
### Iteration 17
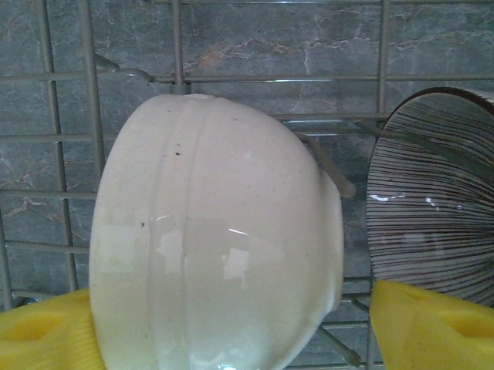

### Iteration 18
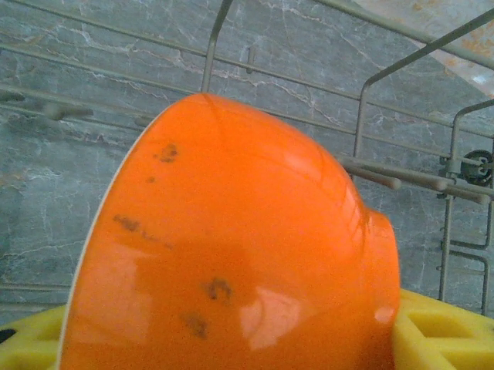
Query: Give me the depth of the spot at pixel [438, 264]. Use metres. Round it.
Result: From the viewpoint of this photo, the spot at pixel [438, 264] is 0.28 m away.
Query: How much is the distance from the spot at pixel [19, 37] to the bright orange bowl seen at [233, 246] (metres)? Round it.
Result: The distance separating the spot at pixel [19, 37] and the bright orange bowl seen at [233, 246] is roughly 0.21 m.
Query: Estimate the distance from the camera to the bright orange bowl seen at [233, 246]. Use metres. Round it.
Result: In this image, the depth of the bright orange bowl seen at [233, 246] is roughly 0.06 m.
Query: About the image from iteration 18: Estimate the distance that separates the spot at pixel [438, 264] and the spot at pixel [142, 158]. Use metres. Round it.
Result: The spot at pixel [438, 264] and the spot at pixel [142, 158] sit about 0.30 m from each other.
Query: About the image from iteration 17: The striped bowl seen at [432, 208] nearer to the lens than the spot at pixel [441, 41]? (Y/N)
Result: Y.
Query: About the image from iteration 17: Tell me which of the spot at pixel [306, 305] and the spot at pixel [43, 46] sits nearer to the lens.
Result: For the spot at pixel [306, 305] versus the spot at pixel [43, 46], closer to the camera is the spot at pixel [306, 305].
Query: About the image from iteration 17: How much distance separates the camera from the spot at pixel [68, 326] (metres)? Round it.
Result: By my estimate, the spot at pixel [68, 326] is 0.07 m from the camera.
